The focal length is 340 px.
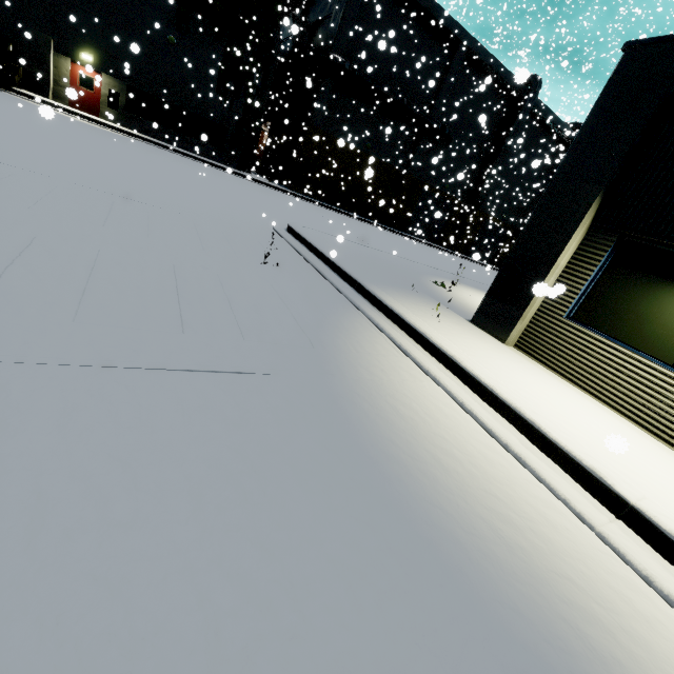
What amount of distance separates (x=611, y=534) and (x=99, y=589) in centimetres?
345

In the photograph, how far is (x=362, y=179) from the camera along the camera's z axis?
30031 millimetres

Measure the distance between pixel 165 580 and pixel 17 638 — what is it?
0.46m

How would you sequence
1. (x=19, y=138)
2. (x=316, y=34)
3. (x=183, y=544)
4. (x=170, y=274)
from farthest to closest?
(x=316, y=34) → (x=19, y=138) → (x=170, y=274) → (x=183, y=544)

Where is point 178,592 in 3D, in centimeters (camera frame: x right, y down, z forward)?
(-66, 106, 140)

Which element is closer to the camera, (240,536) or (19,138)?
(240,536)

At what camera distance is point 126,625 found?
125 cm

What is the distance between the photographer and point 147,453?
75.8 inches

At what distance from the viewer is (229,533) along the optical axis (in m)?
1.69

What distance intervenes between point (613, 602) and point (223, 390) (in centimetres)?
301

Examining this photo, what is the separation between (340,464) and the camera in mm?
2391

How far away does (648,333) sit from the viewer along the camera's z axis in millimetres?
4902

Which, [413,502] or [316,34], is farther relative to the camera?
[316,34]

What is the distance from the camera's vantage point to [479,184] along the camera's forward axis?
35.7 metres

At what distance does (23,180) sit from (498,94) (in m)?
38.4

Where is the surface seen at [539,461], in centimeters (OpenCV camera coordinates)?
(198, 122, 330)

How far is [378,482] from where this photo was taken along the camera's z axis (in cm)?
236

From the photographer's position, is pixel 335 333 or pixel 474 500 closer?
pixel 474 500

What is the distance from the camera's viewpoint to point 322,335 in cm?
429

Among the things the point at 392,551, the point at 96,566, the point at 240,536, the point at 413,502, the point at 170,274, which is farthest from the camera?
the point at 170,274

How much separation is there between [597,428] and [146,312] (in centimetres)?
531

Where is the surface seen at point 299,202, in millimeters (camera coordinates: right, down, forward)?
(-2510, -9015, 22625)

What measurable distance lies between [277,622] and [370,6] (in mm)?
33361
